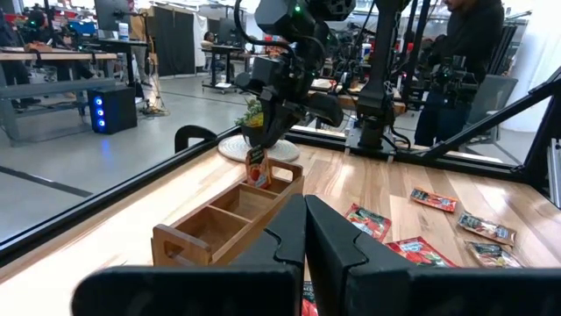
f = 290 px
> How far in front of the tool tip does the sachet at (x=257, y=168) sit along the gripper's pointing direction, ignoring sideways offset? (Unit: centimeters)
31.2 centimeters
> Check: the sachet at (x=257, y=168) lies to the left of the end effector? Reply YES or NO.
YES
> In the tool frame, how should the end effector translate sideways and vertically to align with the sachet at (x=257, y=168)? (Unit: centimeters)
left 5.0 centimeters / down 10.6 centimeters
